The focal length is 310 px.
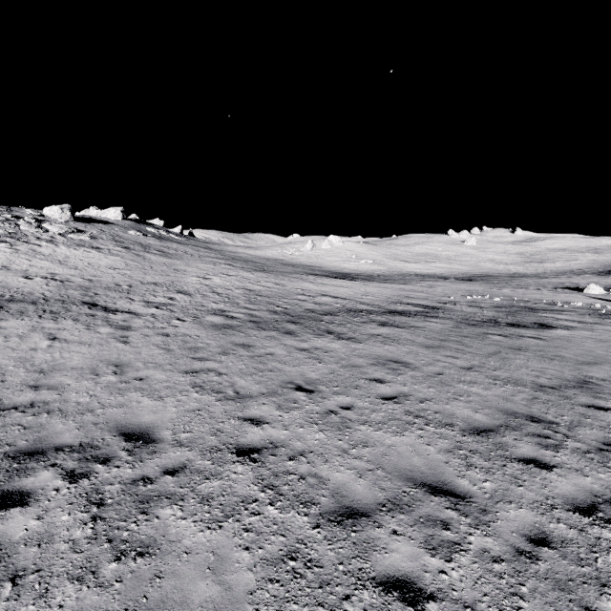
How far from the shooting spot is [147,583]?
11.9 ft

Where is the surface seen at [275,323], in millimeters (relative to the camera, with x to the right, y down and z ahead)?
(-1473, 865, 14961)

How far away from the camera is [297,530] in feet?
14.4

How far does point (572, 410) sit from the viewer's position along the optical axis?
26.8 ft

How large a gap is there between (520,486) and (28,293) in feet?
74.5

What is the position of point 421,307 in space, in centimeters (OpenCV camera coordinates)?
(789, 16, 2078)

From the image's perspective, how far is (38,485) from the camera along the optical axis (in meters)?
4.93

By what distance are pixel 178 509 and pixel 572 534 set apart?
5925 mm

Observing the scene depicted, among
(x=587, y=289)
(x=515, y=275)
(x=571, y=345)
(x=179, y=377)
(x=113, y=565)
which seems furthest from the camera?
(x=515, y=275)

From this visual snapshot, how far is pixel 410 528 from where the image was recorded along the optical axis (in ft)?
14.8

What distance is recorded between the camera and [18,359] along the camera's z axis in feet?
31.1

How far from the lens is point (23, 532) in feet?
13.6

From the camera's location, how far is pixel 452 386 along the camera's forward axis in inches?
363

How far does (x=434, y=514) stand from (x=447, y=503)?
36cm

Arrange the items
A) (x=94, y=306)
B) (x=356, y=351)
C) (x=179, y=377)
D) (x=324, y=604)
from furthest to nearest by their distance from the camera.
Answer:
(x=94, y=306)
(x=356, y=351)
(x=179, y=377)
(x=324, y=604)

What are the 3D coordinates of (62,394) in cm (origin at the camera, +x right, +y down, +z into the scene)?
(-609, 224, 765)

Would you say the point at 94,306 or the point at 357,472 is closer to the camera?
the point at 357,472

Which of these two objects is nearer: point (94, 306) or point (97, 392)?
point (97, 392)

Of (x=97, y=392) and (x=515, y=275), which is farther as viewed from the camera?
(x=515, y=275)

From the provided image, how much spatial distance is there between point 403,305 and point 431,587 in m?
18.4

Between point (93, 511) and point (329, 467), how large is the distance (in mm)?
3776

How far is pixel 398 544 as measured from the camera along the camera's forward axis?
426cm

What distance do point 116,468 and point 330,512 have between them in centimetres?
378
